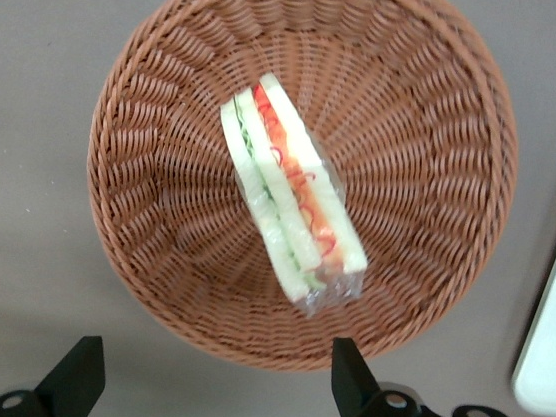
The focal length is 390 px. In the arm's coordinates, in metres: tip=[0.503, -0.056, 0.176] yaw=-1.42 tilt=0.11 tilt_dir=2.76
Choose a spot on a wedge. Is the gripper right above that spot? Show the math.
Wedge: at (291, 219)
Spot straight below the gripper: (244, 233)
Gap right in the picture ≈ 0.033 m
Gap up in the picture ≈ 0.036 m
Picture right, in the arm's axes = (cos(yaw), sin(yaw)) = (cos(-1.42), sin(-1.42)) = (0.150, -0.989)
Picture up, in the arm's axes = (-sin(yaw), cos(yaw)) = (0.989, 0.150)
Move = gap right × picture right + gap up × picture up = 0.033 × (0.150, -0.989) + 0.036 × (0.989, 0.150) = (0.041, -0.027) m
New position = tip + move = (0.503, -0.056) + (0.041, -0.027) = (0.544, -0.083) m
Length of the move = √(0.041² + (-0.027)²) = 0.049 m
Lined up (within 0.02 m)? 0.049 ≥ 0.02, so no
